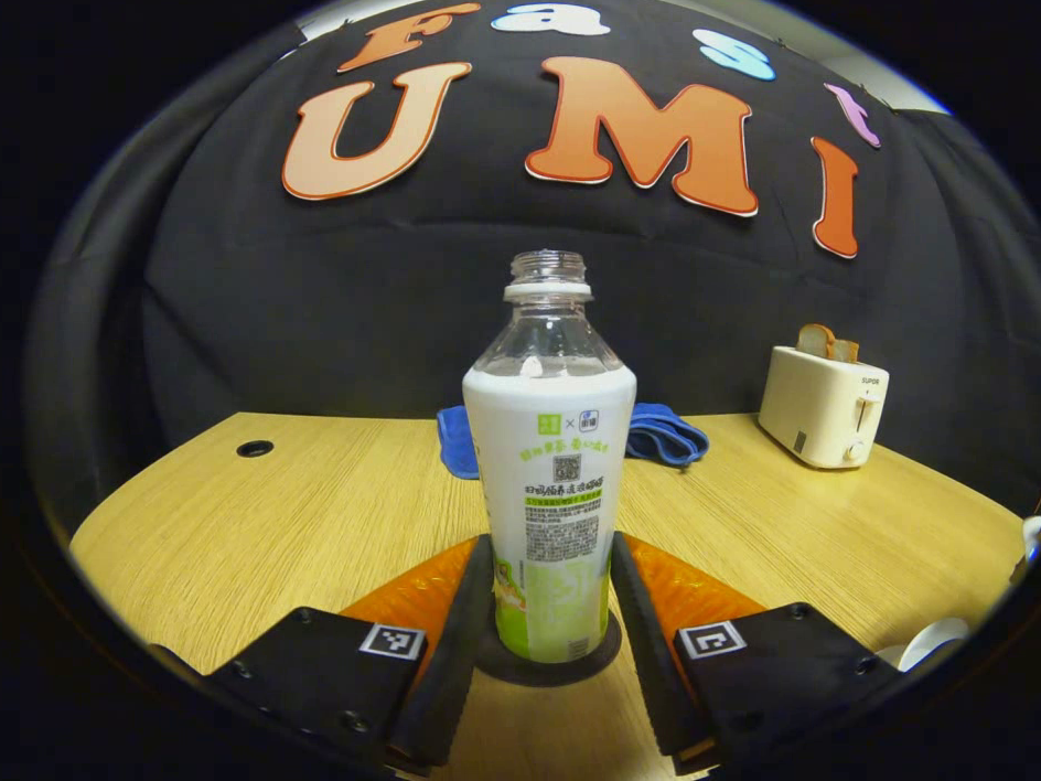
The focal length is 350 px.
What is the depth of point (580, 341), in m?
0.103
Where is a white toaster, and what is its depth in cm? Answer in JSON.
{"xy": [821, 409], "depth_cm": 34.9}
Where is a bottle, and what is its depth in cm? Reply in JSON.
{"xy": [546, 385], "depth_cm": 9.2}
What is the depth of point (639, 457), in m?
0.397
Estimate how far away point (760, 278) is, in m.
0.439
